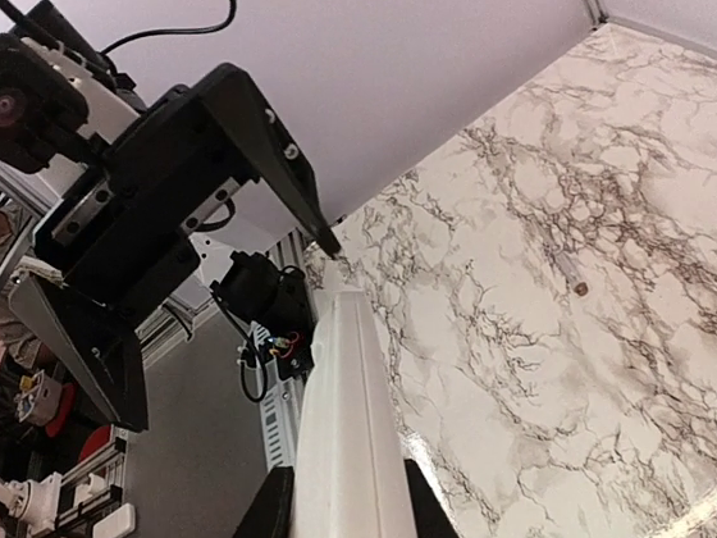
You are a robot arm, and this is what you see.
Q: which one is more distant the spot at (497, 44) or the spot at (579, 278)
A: the spot at (497, 44)
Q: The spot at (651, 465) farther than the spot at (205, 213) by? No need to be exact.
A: 9 cm
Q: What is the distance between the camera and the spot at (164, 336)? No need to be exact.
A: 90 cm
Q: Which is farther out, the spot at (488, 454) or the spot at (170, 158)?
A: the spot at (488, 454)
